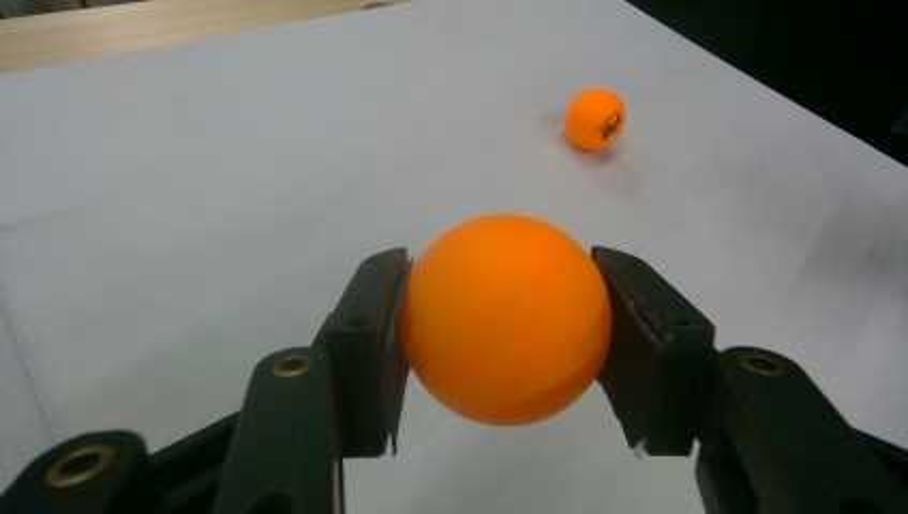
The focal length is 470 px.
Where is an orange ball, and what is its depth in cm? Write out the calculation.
Pixel: (594, 116)
Edges: (566, 121), (624, 121)
Apparent size = 624 − 566 = 58 px
Real size ≈ 3.7 cm
Distance from the camera = focal length × real size / apparent size = 470 × 3.7 / 58 = 30.0 cm
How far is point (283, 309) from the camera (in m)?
0.210
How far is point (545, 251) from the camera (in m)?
0.070
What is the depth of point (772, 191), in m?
0.343
